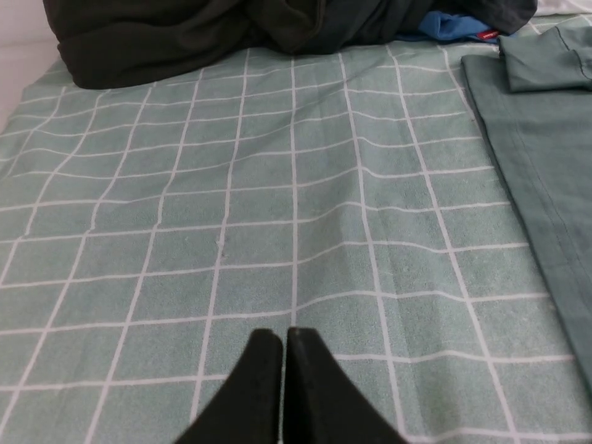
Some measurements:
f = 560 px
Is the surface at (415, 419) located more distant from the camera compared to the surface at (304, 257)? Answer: nope
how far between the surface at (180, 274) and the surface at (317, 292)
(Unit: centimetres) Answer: About 8.8 centimetres, straight-line.
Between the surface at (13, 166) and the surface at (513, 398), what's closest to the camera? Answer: The surface at (513, 398).
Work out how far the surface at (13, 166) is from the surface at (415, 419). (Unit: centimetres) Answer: I'd say 38.0 centimetres.
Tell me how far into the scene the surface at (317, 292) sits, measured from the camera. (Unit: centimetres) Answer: The surface at (317, 292) sits about 30.2 centimetres away.
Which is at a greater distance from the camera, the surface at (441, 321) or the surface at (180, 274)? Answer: Looks like the surface at (180, 274).
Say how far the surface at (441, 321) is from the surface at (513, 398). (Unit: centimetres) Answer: My estimate is 4.9 centimetres.
